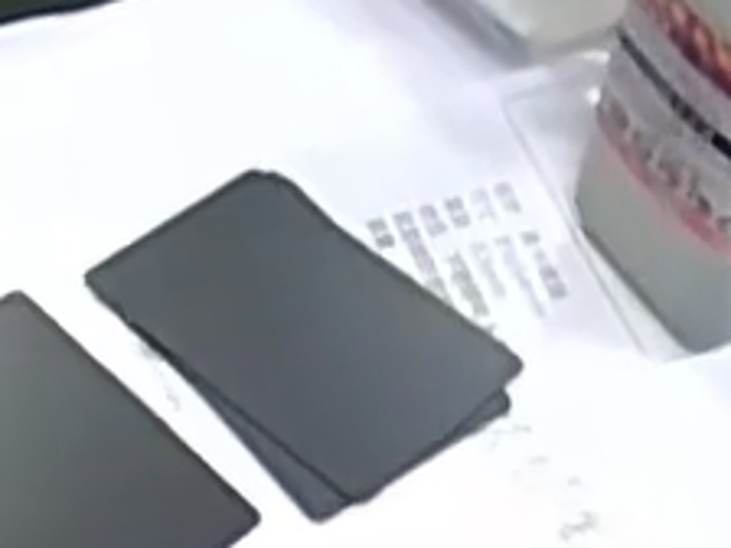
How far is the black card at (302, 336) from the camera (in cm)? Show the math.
Opposite edges: (164, 221), (454, 443)
Real size ≈ 8.2 cm
Apparent size = √((454 - 164)² + (443 - 221)²) = 365 px
Focal length ≈ 1850 px
Depth = focal length × real size / apparent size = 1850 × 8.2 / 365 = 41.6 cm
